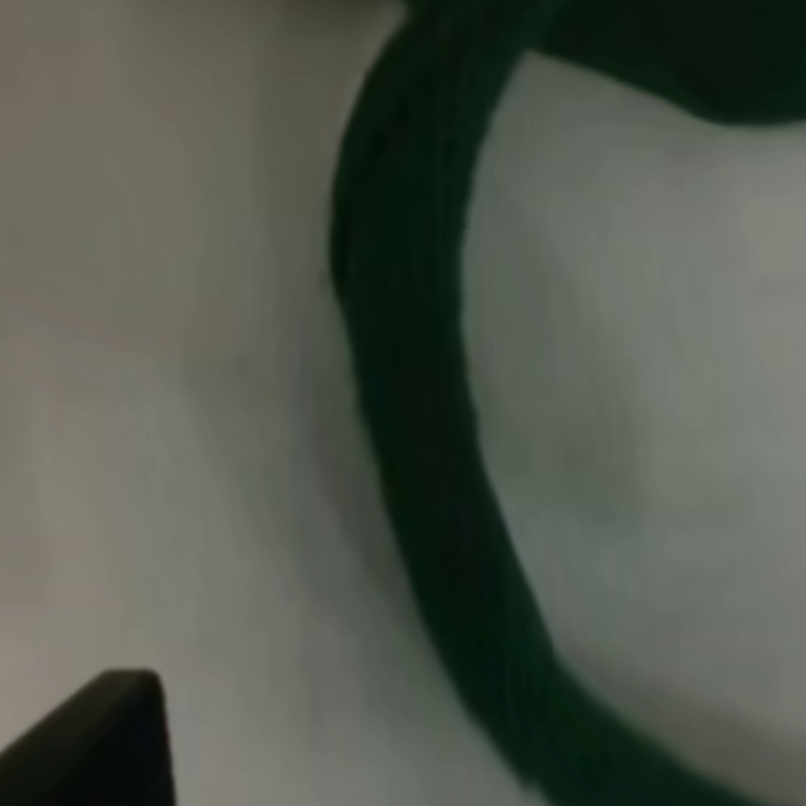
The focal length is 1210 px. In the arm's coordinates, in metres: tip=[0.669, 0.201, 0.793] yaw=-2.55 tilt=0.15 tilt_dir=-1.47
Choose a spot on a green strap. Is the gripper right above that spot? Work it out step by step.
Green strap: pixel (433, 88)
Spot straight below the gripper: (496, 571)
Offset right in the picture ≈ -0.007 m
Offset up in the picture ≈ 0.066 m
Picture right, in the arm's axes = (cos(yaw), sin(yaw)) = (cos(-2.55), sin(-2.55)) = (-0.830, -0.558)
Picture up, in the arm's axes = (-sin(yaw), cos(yaw)) = (0.558, -0.830)
Move = offset right × picture right + offset up × picture up = -0.007 × (-0.830, -0.558) + 0.066 × (0.558, -0.830) = (0.043, -0.051) m
New position = tip + move = (0.669, 0.201) + (0.043, -0.051) = (0.712, 0.150) m
Length of the move = √(0.043² + (-0.051)²) = 0.067 m
Lined up (within 0.02 m)? 0.067 ≥ 0.02, so no
